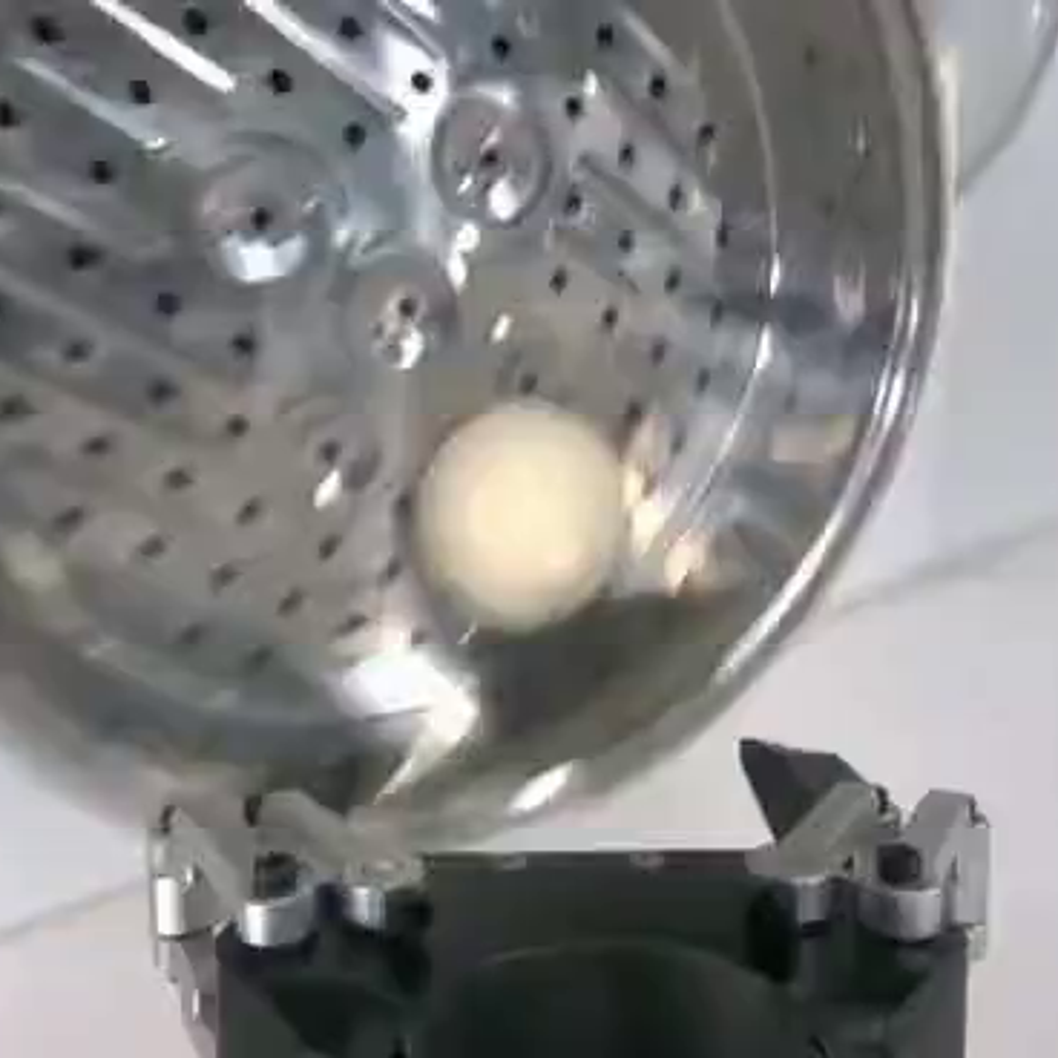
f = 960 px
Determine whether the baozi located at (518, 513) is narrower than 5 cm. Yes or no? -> No
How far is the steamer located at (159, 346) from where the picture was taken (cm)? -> Roughly 26.8 cm.
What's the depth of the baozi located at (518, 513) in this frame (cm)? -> The camera is 30.7 cm from the baozi located at (518, 513).
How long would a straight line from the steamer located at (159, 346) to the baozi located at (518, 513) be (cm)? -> Somewhere around 11.8 cm.
